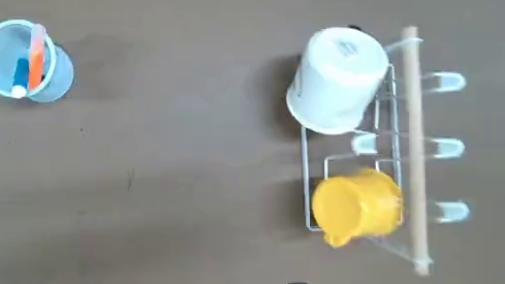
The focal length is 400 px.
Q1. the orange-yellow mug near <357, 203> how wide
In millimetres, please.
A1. 66 millimetres

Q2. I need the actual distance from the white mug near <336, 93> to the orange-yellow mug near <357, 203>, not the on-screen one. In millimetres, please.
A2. 117 millimetres

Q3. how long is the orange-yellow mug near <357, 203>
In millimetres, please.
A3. 98 millimetres

